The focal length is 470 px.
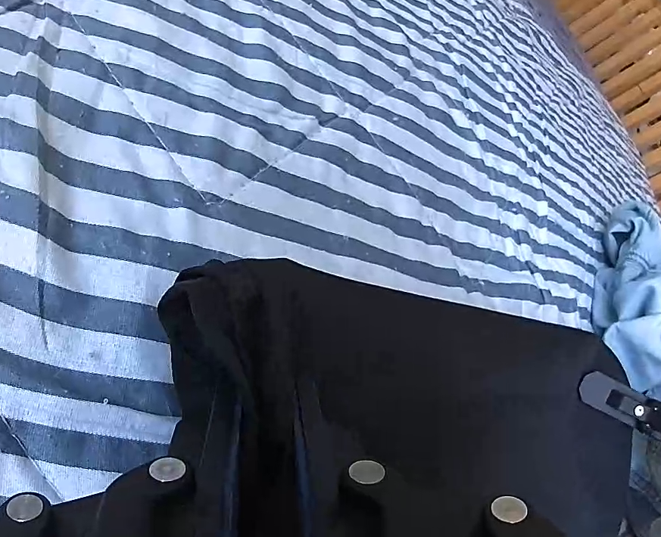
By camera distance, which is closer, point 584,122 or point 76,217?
point 76,217

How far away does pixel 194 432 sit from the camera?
8.7 cm

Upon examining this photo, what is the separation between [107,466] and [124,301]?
0.047 metres

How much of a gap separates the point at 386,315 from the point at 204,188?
0.258 ft

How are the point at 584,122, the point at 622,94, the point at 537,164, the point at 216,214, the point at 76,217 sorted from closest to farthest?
1. the point at 76,217
2. the point at 216,214
3. the point at 537,164
4. the point at 584,122
5. the point at 622,94

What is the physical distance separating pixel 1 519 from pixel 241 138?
14.7 centimetres

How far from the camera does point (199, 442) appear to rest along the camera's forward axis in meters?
0.085

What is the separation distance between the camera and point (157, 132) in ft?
0.479

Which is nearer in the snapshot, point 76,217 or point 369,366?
point 76,217

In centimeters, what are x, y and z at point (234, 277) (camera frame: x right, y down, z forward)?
(-2.7, 0.3, 12.8)

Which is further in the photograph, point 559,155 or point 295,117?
point 559,155

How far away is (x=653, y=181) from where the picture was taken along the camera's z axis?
30.94 inches

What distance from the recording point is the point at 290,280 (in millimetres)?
145

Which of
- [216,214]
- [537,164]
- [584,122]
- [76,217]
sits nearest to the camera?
[76,217]

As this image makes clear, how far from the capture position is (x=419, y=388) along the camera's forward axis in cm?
16.8

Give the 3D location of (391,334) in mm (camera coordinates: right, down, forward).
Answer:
(22, 24, 166)

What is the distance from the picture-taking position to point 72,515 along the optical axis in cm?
6.4

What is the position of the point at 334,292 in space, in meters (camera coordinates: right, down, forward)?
(0.001, 0.008, 0.157)

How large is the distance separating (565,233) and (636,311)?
0.280 ft

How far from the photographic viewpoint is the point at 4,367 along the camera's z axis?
0.314 ft

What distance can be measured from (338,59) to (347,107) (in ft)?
0.107

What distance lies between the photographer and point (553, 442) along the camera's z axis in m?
0.201

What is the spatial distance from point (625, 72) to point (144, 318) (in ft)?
3.767
